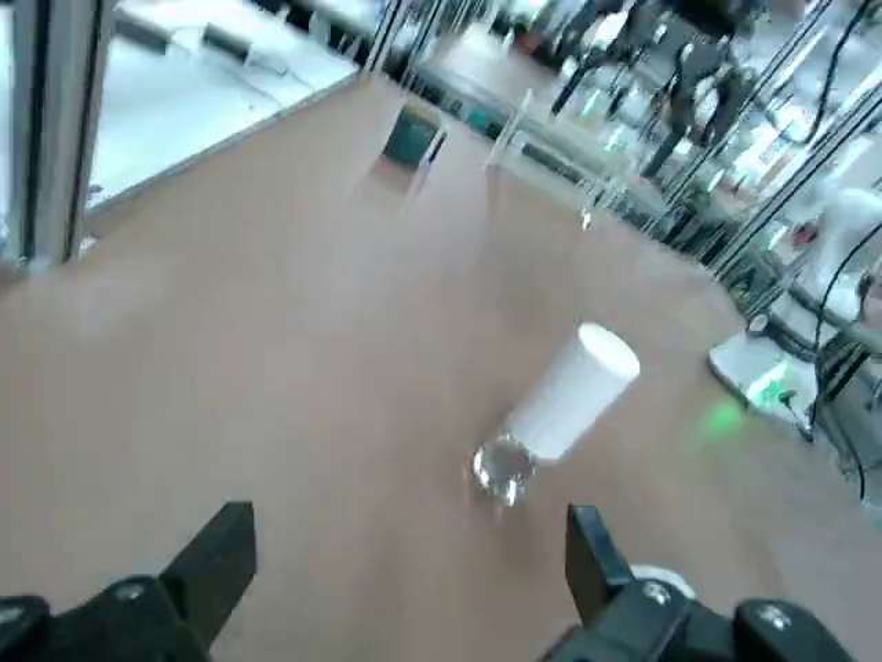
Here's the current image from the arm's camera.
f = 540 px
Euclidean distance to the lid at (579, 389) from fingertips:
30.7 cm
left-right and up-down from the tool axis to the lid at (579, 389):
right by 11.5 cm; down by 2.7 cm
